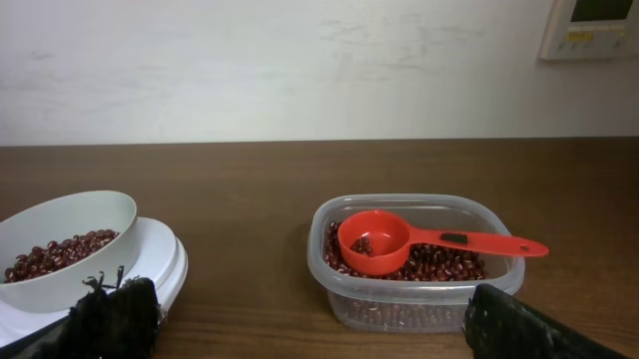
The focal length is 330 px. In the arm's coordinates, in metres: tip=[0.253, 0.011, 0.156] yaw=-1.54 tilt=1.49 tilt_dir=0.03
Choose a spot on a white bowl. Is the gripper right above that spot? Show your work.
White bowl: pixel (78, 213)
Going straight down, the gripper lands: below the picture
Offset right in the picture ≈ -0.245 m
Offset up in the picture ≈ 0.197 m
Picture right, in the arm's axes = (cos(yaw), sin(yaw)) = (cos(-1.54), sin(-1.54)) = (0.031, -1.000)
Picture up, in the arm's axes = (-sin(yaw), cos(yaw)) = (1.000, 0.031)
Move = offset right · picture right + offset up · picture up = -0.245 · (0.031, -1.000) + 0.197 · (1.000, 0.031) = (0.189, 0.251) m
New position = tip + move = (0.253, 0.011) + (0.189, 0.251) = (0.442, 0.262) m
Length of the move = √(0.189² + 0.251²) = 0.314 m
Lined up (within 0.02 m)? 0.314 ≥ 0.02, so no
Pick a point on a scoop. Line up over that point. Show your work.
Scoop: pixel (391, 234)
Going straight down, the gripper lands: below the picture
Offset right in the picture ≈ 0.060 m
Offset up in the picture ≈ 0.158 m
Picture right, in the arm's axes = (cos(yaw), sin(yaw)) = (cos(-1.54), sin(-1.54)) = (0.031, -1.000)
Picture up, in the arm's axes = (-sin(yaw), cos(yaw)) = (1.000, 0.031)
Move = offset right · picture right + offset up · picture up = 0.060 · (0.031, -1.000) + 0.158 · (1.000, 0.031) = (0.160, -0.055) m
New position = tip + move = (0.253, 0.011) + (0.160, -0.055) = (0.413, -0.044) m
Length of the move = √(0.160² + (-0.055)²) = 0.169 m
Already lined up (within 0.02 m)? 0.169 ≥ 0.02, so no
